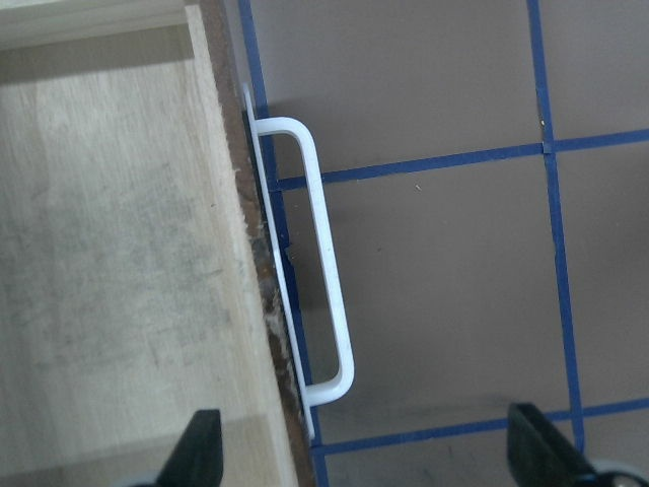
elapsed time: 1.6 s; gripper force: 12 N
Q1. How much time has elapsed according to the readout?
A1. The elapsed time is 1.6 s.

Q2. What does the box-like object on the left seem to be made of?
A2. It seems to be made of wood.

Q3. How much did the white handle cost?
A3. The photo can't show what the handle cost.

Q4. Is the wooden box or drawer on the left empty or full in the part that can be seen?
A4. empty

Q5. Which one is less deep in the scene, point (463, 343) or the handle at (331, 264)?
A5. the handle at (331, 264)

